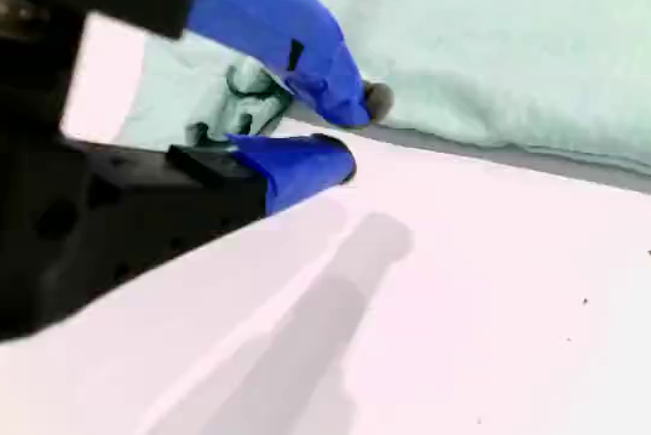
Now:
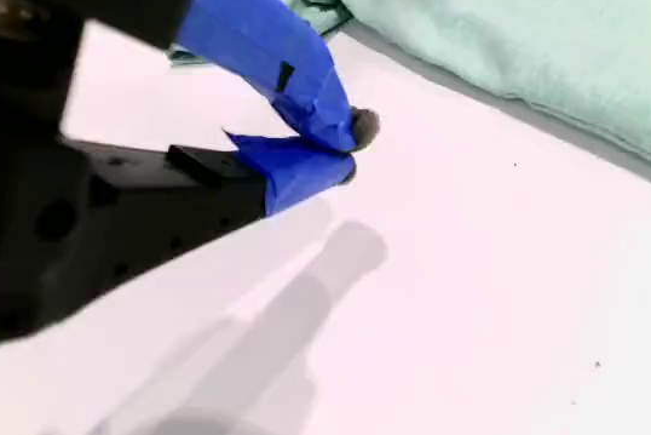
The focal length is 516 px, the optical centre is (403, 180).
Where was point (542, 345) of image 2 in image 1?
[541, 293]
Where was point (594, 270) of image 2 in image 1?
[574, 223]
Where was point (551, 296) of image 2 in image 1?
[541, 251]
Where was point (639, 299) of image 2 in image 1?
[617, 238]
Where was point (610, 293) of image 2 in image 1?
[592, 239]
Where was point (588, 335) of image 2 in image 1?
[580, 276]
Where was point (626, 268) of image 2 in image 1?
[601, 215]
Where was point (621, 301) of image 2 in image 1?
[602, 243]
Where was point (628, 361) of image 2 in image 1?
[618, 291]
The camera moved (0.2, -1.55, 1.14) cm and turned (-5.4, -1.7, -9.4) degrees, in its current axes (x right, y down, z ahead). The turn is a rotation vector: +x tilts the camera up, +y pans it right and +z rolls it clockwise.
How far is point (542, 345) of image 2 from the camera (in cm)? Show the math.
In image 1: (541, 293)
Lens distortion: too large to triangulate
Depth by eye: about 10.9 cm
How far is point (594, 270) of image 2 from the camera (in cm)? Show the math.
In image 1: (574, 223)
Lens distortion: too large to triangulate
Depth by eye: about 11.7 cm
